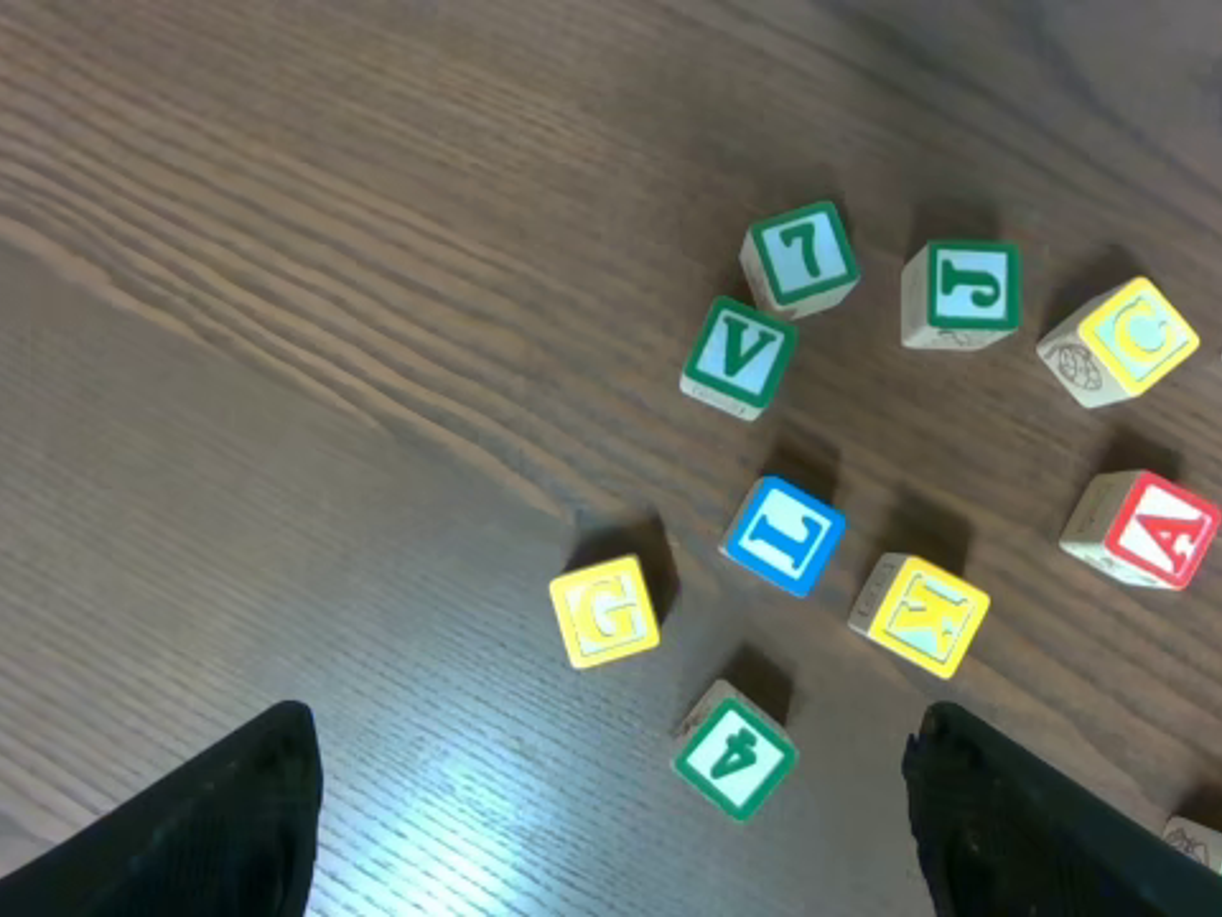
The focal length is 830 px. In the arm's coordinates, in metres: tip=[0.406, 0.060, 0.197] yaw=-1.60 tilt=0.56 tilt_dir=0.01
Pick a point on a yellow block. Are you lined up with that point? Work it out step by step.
Yellow block: pixel (596, 594)
Going straight down, the gripper lands at: (617, 621)
Gap right in the image ≈ -0.006 m
Gap up in the image ≈ 0.009 m
Image right, in the arm's axes = (cos(yaw), sin(yaw)) = (cos(-1.60), sin(-1.60)) = (-0.029, -1.000)
Image up, in the arm's axes = (-sin(yaw), cos(yaw)) = (1.000, -0.029)
Move = gap right × image right + gap up × image up = -0.006 × (-0.029, -1.000) + 0.009 × (1.000, -0.029) = (0.009, 0.006) m
New position = tip + move = (0.406, 0.060) + (0.009, 0.006) = (0.415, 0.066) m
Distance to move = √(0.009² + 0.006²) = 0.011 m
Lined up (within 0.02 m)? 0.011 < 0.02, so yes
